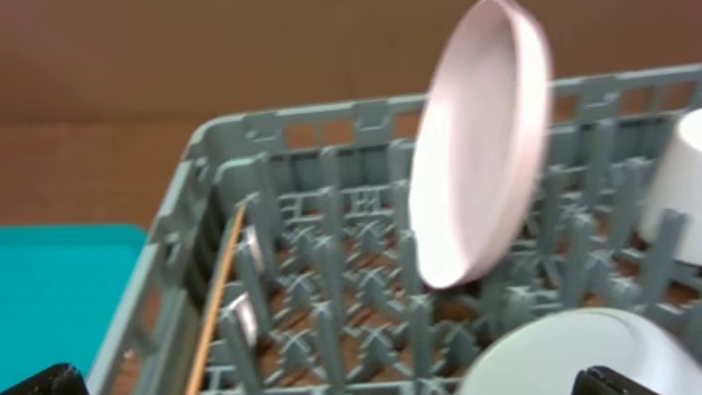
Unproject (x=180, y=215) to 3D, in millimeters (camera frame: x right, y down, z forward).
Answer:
(-122, 13, 363)

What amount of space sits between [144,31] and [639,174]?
1.820 feet

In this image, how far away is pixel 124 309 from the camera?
0.277 m

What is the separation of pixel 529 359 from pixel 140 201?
0.436m

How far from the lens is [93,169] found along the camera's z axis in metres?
0.607

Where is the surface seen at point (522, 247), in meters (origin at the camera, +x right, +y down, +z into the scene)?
(0.135, 0.040, 0.413)

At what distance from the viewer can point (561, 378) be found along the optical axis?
8.52 inches

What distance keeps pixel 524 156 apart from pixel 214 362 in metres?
0.240

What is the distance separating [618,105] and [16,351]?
52.8cm

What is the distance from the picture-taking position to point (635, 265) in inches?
15.33

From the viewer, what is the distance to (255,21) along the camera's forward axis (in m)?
0.591

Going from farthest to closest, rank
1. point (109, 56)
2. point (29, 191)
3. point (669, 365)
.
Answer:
point (109, 56) → point (29, 191) → point (669, 365)

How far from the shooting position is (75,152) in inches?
25.48

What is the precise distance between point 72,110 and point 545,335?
0.704 metres

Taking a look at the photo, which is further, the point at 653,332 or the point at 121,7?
the point at 121,7

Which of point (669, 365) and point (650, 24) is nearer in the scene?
point (669, 365)

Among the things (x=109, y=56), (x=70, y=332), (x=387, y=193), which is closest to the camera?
(x=70, y=332)

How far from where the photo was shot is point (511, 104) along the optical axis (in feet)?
1.041

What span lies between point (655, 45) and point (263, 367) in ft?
1.644

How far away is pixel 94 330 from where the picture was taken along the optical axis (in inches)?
15.54

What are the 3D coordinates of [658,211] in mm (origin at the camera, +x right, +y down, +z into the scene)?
(208, 9, 358)

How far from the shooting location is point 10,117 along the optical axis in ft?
2.450

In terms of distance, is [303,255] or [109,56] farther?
[109,56]
